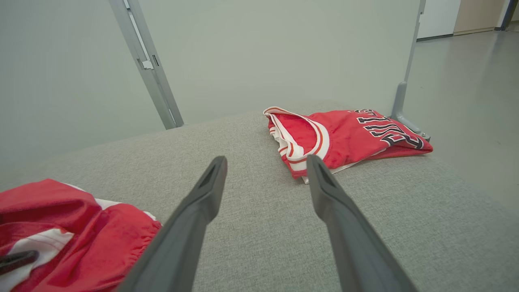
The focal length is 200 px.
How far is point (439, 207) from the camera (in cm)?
20.9
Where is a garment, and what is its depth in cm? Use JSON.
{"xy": [348, 136], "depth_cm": 28.7}
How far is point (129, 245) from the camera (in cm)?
18.0
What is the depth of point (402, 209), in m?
0.21
